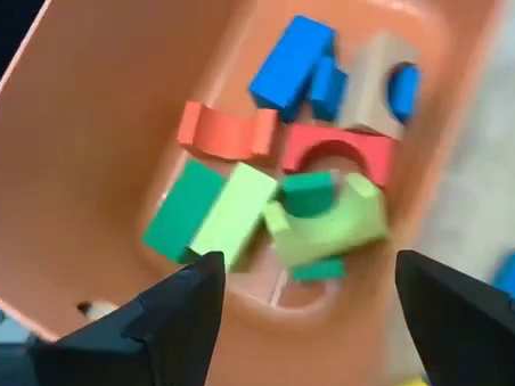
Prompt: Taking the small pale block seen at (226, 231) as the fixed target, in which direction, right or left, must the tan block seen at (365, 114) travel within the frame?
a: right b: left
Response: b

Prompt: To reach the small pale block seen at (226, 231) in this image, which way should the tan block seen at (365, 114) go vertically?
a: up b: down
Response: b

